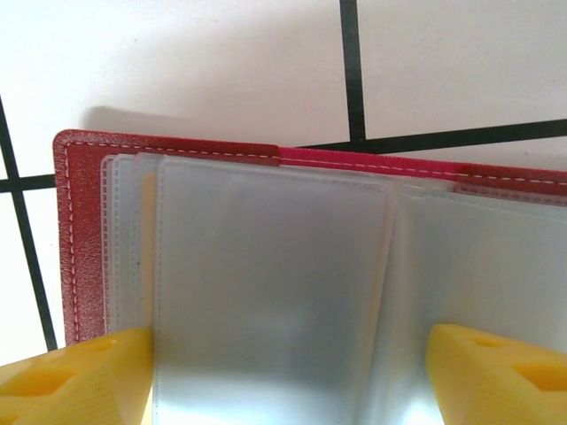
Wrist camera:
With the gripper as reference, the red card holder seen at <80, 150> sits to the left.
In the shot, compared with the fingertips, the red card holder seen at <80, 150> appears higher.
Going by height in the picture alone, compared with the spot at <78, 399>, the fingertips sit higher.
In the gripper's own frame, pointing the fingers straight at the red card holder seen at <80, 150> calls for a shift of 55 mm to the left and 47 mm up.
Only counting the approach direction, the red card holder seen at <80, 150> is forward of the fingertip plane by 21 mm.
